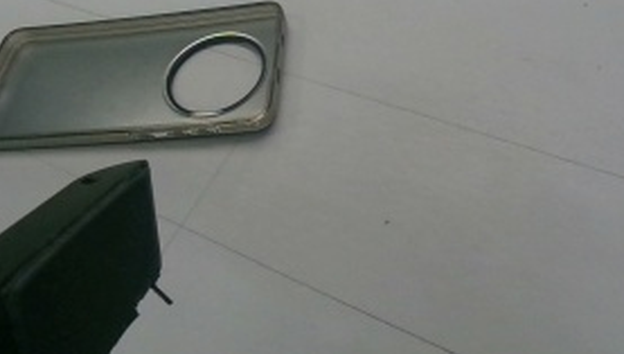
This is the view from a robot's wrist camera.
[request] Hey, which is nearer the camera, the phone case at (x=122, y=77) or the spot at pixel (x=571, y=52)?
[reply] The spot at pixel (x=571, y=52).
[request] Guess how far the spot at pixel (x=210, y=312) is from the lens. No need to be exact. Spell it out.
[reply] Twenty centimetres.
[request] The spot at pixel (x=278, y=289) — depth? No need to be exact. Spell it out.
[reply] Twenty centimetres.
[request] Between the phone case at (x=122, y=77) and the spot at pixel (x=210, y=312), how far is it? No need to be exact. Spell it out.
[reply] Fourteen centimetres.
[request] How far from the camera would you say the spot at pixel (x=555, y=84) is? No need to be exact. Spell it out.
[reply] Twenty-two centimetres.
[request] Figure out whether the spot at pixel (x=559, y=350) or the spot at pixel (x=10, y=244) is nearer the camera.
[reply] The spot at pixel (x=10, y=244).
